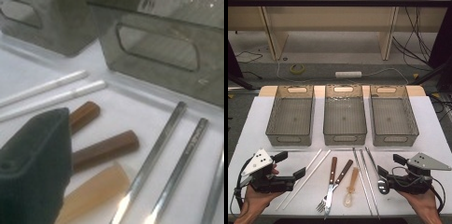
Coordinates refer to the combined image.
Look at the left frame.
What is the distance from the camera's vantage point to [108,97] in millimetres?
313

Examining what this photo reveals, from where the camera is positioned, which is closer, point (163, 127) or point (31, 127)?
point (31, 127)

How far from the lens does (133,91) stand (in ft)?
1.019

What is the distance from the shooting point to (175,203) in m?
0.215

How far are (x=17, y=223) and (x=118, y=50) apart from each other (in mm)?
256

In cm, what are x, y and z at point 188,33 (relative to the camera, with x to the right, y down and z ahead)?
(5.8, -5.8, 23.6)

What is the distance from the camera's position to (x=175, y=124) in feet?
0.868

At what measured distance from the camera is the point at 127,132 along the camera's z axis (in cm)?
25.9

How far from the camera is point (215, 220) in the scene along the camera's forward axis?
0.653 feet

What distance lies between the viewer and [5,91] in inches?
14.16

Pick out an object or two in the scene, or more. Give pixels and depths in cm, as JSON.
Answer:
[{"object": "metal spoon", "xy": [214, 188], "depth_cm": 20.9}]

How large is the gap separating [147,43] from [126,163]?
0.106 metres

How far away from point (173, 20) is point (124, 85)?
9.8 cm

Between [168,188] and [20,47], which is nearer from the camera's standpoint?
[168,188]

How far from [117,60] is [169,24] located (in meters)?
0.090

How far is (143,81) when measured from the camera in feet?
1.042

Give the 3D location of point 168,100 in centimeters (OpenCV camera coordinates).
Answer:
(5.1, -1.0, 29.0)

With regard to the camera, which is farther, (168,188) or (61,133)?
(168,188)
